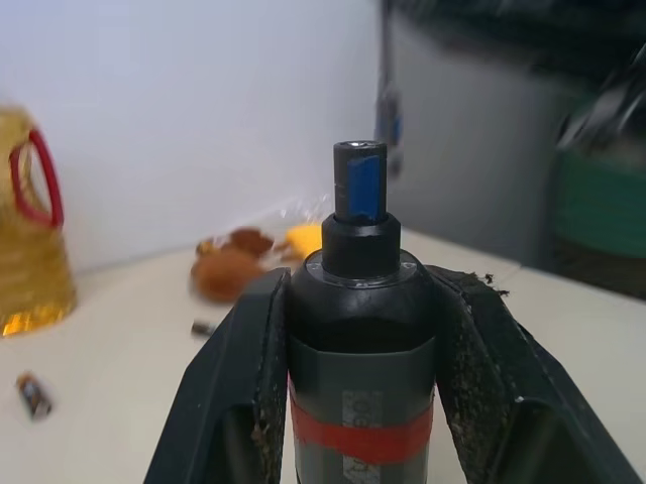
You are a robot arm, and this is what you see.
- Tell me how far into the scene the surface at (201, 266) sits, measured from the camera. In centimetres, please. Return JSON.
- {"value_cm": 47}
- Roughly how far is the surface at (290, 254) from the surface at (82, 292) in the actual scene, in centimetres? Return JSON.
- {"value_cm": 26}
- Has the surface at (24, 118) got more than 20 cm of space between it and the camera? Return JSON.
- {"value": true}
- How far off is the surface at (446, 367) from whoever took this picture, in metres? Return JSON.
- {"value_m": 0.08}
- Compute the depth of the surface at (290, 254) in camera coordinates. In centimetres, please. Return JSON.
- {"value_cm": 56}
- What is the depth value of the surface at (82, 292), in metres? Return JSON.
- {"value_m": 0.48}
